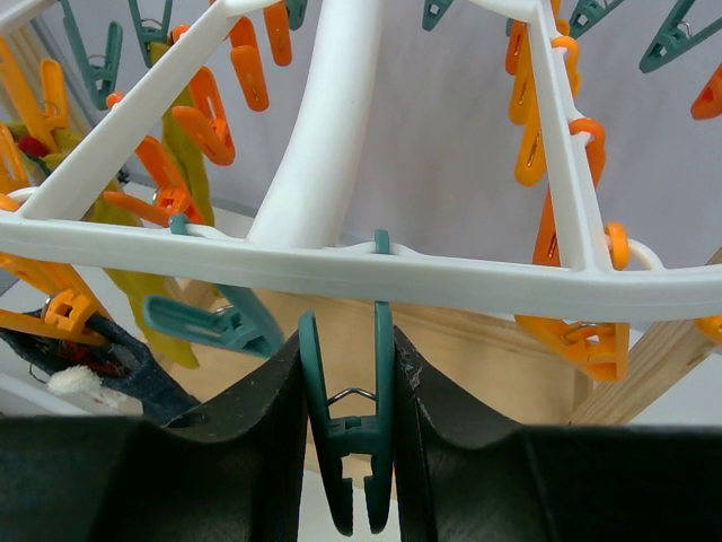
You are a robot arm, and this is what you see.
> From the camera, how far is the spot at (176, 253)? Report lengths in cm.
12.0
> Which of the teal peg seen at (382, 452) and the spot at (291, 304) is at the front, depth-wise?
teal peg seen at (382, 452)
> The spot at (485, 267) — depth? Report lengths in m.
0.110
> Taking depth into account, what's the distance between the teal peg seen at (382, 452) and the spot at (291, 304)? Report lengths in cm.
55.1
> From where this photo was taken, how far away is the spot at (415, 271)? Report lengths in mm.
112
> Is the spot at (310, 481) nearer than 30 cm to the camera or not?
Nope
